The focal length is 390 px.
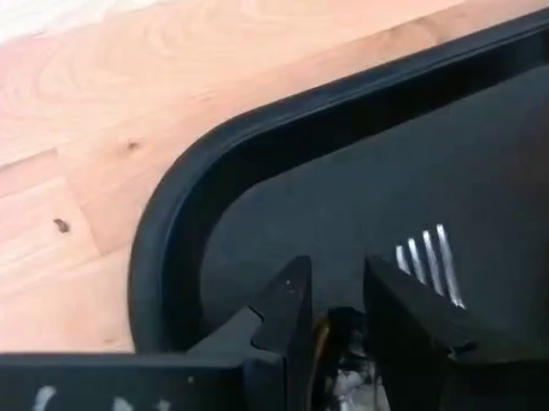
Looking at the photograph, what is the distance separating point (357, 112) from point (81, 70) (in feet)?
0.376

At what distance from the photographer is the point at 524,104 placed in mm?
193

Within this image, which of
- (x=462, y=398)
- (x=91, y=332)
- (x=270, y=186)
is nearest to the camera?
(x=462, y=398)

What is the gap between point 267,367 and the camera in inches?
1.99

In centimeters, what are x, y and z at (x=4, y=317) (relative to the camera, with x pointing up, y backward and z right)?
(-3.8, -13.6, -9.1)

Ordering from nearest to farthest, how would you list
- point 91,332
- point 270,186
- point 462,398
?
point 462,398 < point 91,332 < point 270,186

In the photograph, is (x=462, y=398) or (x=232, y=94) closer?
(x=462, y=398)

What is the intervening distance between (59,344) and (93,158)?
0.224 feet

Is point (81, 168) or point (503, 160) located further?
point (503, 160)

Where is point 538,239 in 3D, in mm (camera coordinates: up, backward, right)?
(-16, -173, 123)

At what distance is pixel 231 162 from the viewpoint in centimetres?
14.5

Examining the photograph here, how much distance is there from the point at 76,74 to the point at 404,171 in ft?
0.473

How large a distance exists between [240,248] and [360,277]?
0.049 metres

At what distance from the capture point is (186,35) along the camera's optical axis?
0.579ft

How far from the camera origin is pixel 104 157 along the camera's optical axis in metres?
0.156

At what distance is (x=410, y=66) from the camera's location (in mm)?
165

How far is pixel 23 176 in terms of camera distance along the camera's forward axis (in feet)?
0.491

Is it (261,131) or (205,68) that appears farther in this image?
(205,68)

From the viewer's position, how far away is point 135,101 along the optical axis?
0.164m

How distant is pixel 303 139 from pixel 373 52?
69mm

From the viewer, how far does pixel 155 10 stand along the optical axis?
177 millimetres

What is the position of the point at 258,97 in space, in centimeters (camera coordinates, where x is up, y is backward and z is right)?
(4.8, -17.4, -0.7)

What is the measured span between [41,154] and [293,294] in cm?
12.3
